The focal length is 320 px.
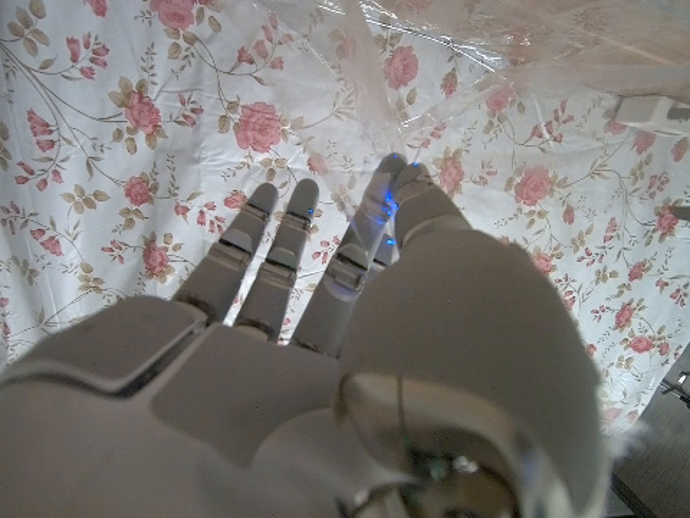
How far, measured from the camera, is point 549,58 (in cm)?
56.9

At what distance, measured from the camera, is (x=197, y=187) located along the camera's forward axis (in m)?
0.59

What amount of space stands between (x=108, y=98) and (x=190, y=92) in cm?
13.2

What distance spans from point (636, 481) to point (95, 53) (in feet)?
8.74

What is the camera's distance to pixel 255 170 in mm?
608

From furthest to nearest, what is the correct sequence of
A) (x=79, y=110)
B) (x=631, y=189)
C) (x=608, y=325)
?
(x=608, y=325) > (x=631, y=189) > (x=79, y=110)

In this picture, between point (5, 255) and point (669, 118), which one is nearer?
point (5, 255)

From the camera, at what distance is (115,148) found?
1.835 ft

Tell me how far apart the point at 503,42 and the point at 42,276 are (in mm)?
922

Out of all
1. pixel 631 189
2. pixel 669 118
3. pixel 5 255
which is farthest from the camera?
pixel 631 189

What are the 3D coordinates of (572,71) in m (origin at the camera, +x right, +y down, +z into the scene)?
(0.414, -0.315, 0.610)

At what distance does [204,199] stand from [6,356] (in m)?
0.55

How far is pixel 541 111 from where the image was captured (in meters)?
0.68

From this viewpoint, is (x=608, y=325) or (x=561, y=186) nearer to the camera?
(x=561, y=186)

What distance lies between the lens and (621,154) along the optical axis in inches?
29.64

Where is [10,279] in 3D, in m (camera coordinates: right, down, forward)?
(-0.654, 0.038, 0.599)

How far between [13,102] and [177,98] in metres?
0.24

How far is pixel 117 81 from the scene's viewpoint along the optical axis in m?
0.52

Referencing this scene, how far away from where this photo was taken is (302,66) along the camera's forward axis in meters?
0.56

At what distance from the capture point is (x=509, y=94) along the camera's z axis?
653mm

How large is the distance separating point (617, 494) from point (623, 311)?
5.059ft

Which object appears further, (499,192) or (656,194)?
(656,194)

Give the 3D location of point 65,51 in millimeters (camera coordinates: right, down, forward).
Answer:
(-431, -295, 486)
